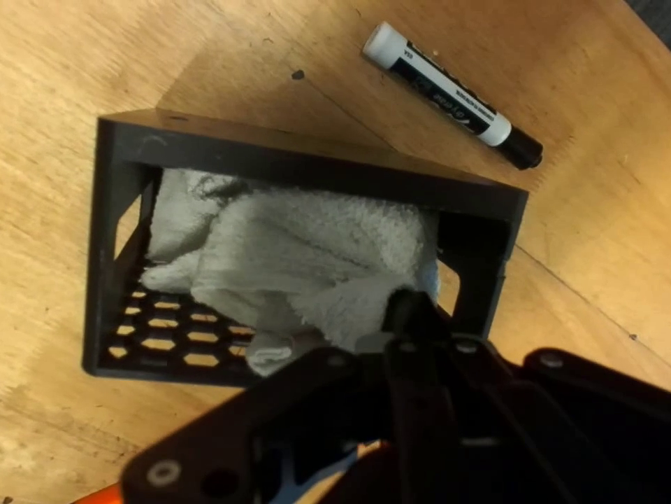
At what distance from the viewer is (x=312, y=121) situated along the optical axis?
28.0 cm

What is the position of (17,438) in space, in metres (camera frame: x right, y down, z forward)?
(-0.187, 0.109, 0.293)

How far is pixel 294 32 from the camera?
265 millimetres

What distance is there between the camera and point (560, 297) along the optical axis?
34.6 cm

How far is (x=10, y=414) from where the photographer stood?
28.8cm

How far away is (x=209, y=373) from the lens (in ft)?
0.552

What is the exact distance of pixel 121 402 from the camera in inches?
11.83

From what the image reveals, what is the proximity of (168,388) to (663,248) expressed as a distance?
33.3cm

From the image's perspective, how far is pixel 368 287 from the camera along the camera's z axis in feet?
0.556

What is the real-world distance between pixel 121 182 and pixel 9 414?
214mm

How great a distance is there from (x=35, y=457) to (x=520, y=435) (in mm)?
310

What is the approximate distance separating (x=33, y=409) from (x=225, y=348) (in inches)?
7.18

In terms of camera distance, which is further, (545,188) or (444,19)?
(545,188)

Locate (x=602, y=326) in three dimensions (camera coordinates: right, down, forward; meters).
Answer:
(0.183, 0.051, 0.360)

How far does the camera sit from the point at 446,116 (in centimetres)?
29.5

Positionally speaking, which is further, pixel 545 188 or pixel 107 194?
pixel 545 188

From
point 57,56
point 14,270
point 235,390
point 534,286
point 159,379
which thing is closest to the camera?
point 159,379
